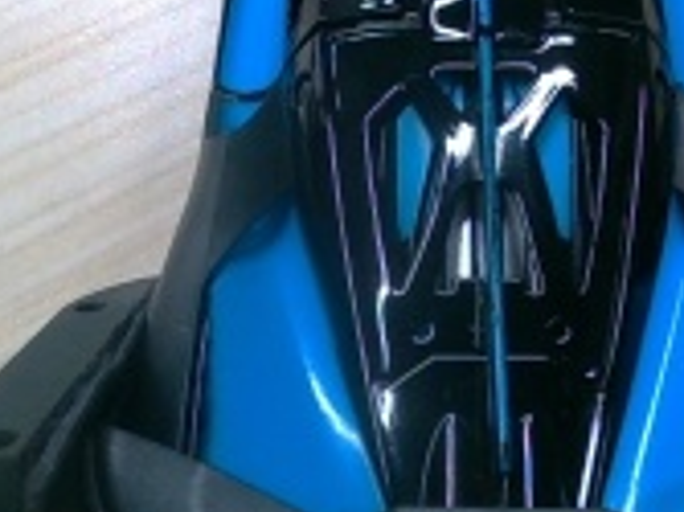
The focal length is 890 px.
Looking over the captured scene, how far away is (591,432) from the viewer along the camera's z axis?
0.069 meters

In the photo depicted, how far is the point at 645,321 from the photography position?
0.244 feet

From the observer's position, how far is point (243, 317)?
76 mm

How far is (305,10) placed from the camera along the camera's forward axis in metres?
0.093

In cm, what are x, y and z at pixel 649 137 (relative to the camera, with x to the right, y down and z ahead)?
(2.9, -1.1, 8.2)

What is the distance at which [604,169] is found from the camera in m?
0.080

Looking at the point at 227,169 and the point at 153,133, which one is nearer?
the point at 227,169

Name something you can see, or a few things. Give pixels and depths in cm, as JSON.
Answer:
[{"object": "car", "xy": [481, 178], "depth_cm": 7.9}]

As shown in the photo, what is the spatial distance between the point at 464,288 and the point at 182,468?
0.027m

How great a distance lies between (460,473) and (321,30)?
0.046 m

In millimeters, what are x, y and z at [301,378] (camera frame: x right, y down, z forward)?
(-3, 10, 73)

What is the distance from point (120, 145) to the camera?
0.433ft

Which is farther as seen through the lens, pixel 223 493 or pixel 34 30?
pixel 34 30

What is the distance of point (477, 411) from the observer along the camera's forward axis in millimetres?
70

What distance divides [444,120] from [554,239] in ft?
0.049

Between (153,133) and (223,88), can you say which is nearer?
(223,88)

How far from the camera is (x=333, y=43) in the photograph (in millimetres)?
87
